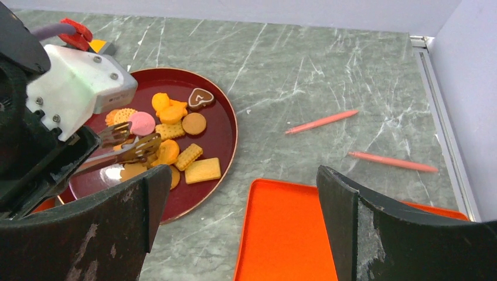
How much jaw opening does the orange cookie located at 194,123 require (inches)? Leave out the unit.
1.6

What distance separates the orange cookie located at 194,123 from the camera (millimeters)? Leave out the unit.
442

